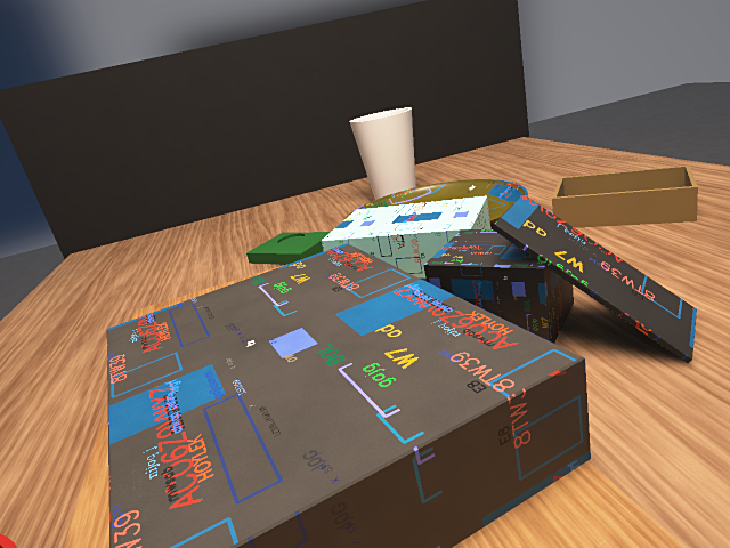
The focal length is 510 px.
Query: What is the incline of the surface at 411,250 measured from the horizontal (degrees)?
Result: Roughly 90 degrees.
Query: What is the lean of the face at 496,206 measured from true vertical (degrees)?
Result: Roughly 90 degrees.
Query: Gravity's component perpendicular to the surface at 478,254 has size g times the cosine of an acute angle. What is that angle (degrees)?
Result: Roughly 0 degrees.
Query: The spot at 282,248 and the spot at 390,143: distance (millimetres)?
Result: Roughly 224 mm.
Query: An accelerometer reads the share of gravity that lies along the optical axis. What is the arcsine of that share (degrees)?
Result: Roughly 21 degrees.
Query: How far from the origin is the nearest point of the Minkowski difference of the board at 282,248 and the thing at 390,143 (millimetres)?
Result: Roughly 157 mm.
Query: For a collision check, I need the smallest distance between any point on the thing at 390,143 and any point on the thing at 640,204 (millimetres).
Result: Roughly 227 mm.
